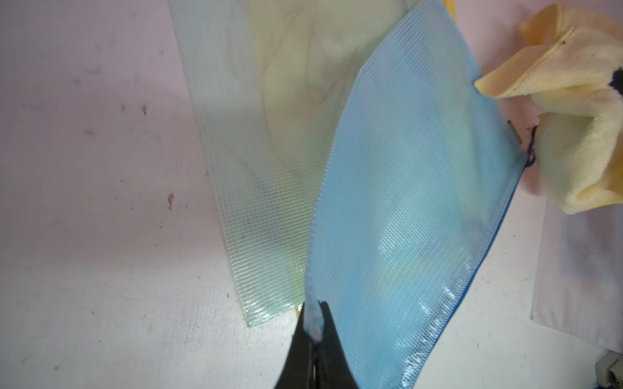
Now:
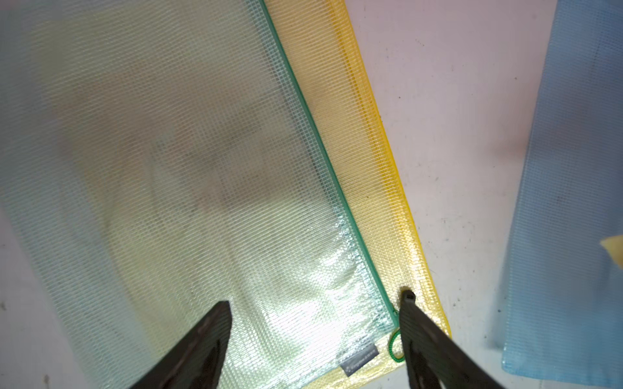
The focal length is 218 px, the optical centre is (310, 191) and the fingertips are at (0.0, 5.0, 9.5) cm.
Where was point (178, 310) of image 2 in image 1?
[308, 164]
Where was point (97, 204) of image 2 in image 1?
[259, 48]
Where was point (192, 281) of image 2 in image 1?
[323, 143]
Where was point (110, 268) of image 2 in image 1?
[257, 108]
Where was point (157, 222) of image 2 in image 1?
[305, 83]
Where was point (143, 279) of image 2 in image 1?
[284, 128]
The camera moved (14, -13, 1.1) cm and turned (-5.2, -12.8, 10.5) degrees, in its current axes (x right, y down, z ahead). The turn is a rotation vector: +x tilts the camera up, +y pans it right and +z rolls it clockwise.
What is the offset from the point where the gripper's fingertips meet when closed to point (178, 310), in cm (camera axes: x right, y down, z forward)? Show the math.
Same point in image 1: (308, 164)
Lens distortion: small
Without the rotation = (308, 164) rotated by (5.2, 12.8, -10.5) degrees = (351, 139)
Shift in x = 351 - 178 = 173 px
Pixels from centre = 351 - 310 = 41 px
Depth = (focal length × move right - pixels from centre × move ahead) / shift = (218 × 14 - 41 × 1.1) / 173 = (3052 - 45.1) / 173 = 3006.9 / 173 = 17.4 cm
Right of the camera ≈ -10.6 cm
Down from the camera ≈ 8.9 cm
From the fingertips = (right, down, depth) - fingertips = (-10.6, 8.9, 17.4) - (0.0, 5.0, 9.5) = (-10.6, 3.9, 7.9) cm
Between the fingers? no
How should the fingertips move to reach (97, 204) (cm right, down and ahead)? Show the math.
Same point in image 1: (259, 48)
Lens distortion: small
Without the rotation = (259, 48) rotated by (5.2, 12.8, -10.5) degrees = (279, 32)
Shift in x = 279 - 97 = 182 px
Pixels from centre = 279 - 310 = -31 px
Depth = (focal length × move right - pixels from centre × move ahead) / shift = (218 × 14 - (-31) × 1.1) / 182 = (3052 - (-34.1)) / 182 = 3086.1 / 182 = 17.0 cm
Right of the camera = (x - centre x) × depth / focal length = (97 - 310) × 17.0 / 218 = -16.6 cm
Down from the camera = (y - centre y) × depth / focal length = (204 - 191) × 17.0 / 218 = 1.0 cm
From the fingertips = (right, down, depth) - fingertips = (-16.6, 1.0, 17.0) - (0.0, 5.0, 9.5) = (-16.6, -4.0, 7.5) cm
Between the fingers? no
